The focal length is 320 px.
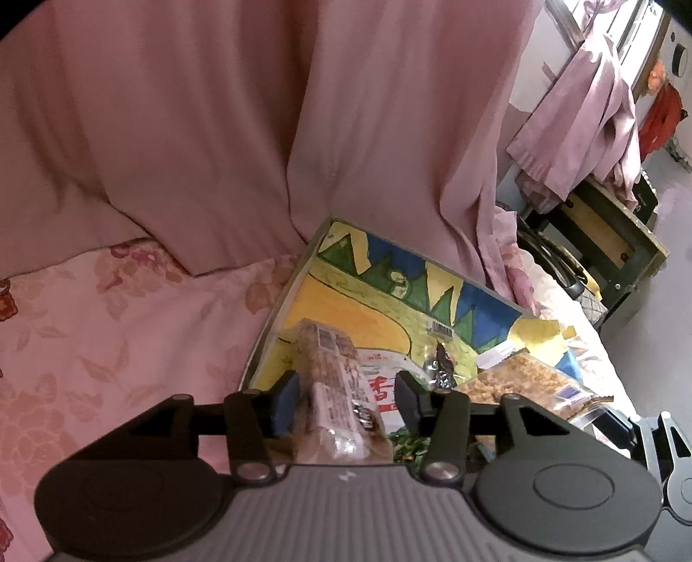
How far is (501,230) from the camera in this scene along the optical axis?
46.0cm

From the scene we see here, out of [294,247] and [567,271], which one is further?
[567,271]

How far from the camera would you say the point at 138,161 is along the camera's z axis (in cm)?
22.5

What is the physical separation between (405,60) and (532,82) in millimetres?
368

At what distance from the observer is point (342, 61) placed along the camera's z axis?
0.259m

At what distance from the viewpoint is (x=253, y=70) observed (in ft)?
0.807

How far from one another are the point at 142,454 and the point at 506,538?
7.9 cm

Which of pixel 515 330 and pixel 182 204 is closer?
pixel 182 204

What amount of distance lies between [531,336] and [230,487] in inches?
16.62

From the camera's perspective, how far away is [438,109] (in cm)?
34.9

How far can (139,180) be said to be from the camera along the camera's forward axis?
0.238m

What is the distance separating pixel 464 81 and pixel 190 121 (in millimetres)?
317

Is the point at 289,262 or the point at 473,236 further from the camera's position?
the point at 473,236

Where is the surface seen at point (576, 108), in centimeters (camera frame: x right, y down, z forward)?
(50.2, -42.4, 47.5)

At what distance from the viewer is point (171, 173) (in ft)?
0.848

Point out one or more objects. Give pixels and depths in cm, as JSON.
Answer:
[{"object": "painted board", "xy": [381, 298], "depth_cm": 33.1}, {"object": "pink floral sheet", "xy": [108, 346], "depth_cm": 16.0}, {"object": "pink curtain", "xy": [216, 129], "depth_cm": 26.6}]

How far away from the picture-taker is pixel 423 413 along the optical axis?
9.8cm

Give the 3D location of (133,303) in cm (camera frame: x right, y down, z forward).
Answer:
(-15.2, 0.1, 19.0)
